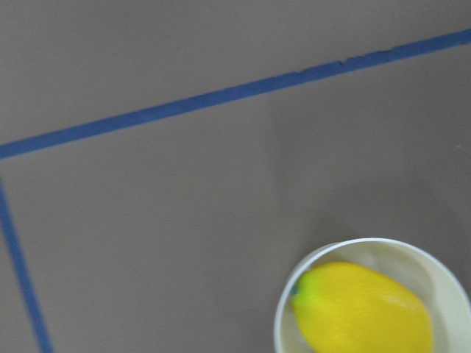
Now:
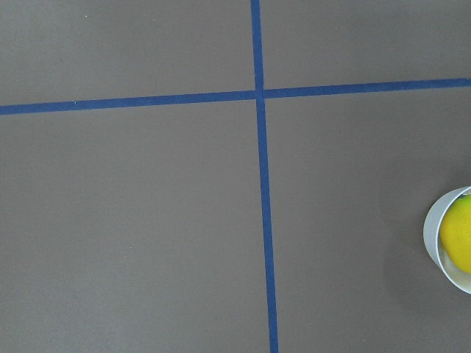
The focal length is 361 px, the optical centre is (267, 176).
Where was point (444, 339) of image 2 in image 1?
out of view
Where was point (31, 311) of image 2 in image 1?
out of view
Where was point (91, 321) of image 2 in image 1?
out of view
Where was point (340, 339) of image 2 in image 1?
out of view
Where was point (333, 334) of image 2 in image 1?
out of view
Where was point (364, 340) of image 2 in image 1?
out of view
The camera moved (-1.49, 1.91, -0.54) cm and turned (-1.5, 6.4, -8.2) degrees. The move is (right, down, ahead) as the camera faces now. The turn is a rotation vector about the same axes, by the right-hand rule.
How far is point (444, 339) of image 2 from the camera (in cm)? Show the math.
In image 1: out of view, so can't triangulate
Depth by eye ≈ 40.8 cm
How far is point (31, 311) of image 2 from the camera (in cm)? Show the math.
In image 1: out of view, so can't triangulate
Depth by eye ≈ 38.9 cm
